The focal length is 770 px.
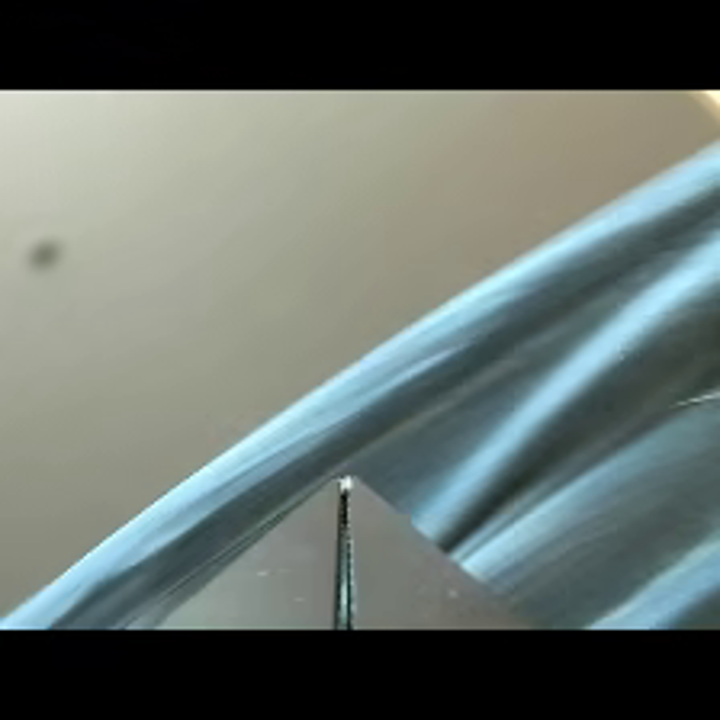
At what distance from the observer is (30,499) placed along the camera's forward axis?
0.326 meters

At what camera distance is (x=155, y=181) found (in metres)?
0.368

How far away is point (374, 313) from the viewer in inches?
13.33

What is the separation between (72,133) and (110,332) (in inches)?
4.29

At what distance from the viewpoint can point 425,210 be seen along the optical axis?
1.154 feet

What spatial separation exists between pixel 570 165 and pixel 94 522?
262 mm

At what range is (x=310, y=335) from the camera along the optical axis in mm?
338

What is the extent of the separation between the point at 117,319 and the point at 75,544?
10.0 cm

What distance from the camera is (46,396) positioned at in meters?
0.339

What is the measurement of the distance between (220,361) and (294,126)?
122mm

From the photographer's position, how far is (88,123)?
380 mm

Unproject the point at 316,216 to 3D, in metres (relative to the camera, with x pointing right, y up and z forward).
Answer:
(-0.009, 0.072, 0.356)

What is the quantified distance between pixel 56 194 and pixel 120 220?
36 millimetres

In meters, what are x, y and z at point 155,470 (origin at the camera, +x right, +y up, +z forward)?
(-0.076, -0.041, 0.326)

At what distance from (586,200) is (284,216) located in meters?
0.136

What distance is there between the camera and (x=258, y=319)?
0.343 metres

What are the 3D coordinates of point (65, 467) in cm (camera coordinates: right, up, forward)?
(-11.5, -4.0, 33.0)

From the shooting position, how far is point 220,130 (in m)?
0.374
